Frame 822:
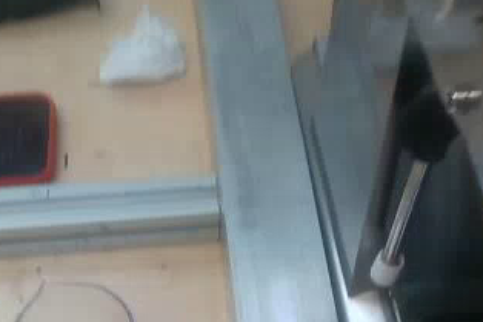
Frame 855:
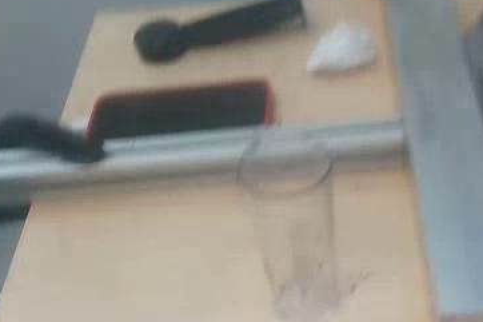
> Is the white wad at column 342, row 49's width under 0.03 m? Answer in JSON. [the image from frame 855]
{"answer": false}
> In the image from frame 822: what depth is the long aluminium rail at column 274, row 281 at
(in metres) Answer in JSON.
{"answer_m": 0.480}
